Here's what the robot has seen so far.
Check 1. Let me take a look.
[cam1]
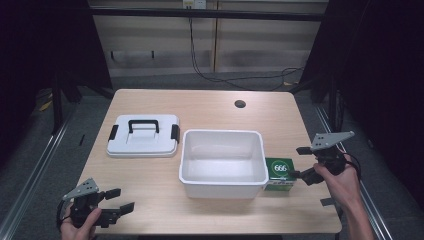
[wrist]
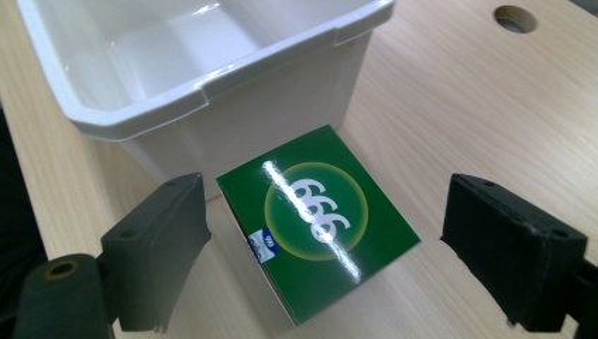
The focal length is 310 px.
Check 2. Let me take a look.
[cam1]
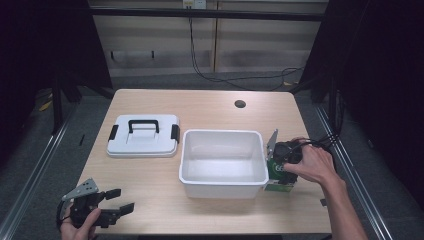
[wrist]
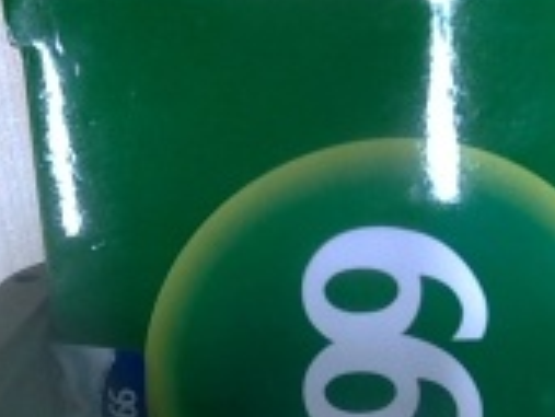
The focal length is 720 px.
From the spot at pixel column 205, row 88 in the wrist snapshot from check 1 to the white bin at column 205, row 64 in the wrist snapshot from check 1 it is 0.192 m.
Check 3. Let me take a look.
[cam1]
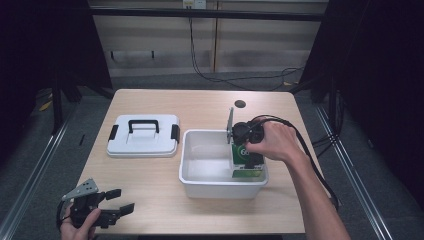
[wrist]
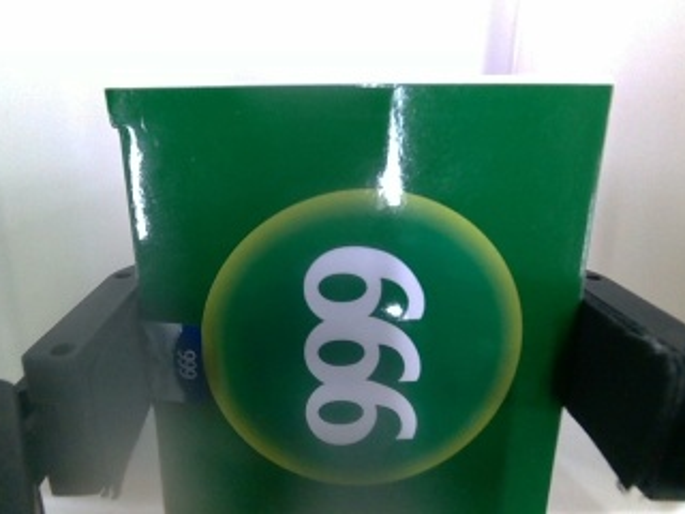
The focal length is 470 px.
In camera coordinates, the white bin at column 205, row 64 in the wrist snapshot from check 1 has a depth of 0.304 m.
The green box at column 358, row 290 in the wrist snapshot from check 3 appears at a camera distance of 0.075 m.
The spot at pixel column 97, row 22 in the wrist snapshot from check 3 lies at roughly 0.190 m from the camera.
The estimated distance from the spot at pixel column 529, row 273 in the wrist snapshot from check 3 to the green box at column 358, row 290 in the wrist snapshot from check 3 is 0.028 m.
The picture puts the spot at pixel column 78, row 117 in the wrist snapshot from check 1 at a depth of 0.121 m.
